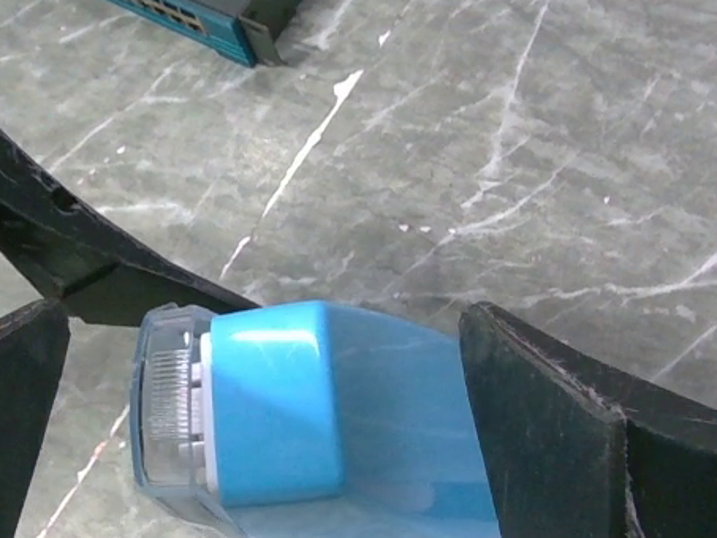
Now determine: the surface at column 570, row 261 or the surface at column 564, row 515, which is farther from the camera?
surface at column 570, row 261

Along the viewing direction, how far away is the surface at column 512, row 200? Give it in centimetres.
34.8

How far does the surface at column 545, row 496 lie from the point of view of this shot? Give it in centimetres.
10.6

Find the distance between the surface at column 239, row 439 and the camera. Give it in centimetres.
12.6

In this picture, how far from the camera is the surface at column 130, row 494? Give it in centimetres.
32.7

Quick one: depth of the surface at column 519, row 252? Give it in centimetres.
34.0

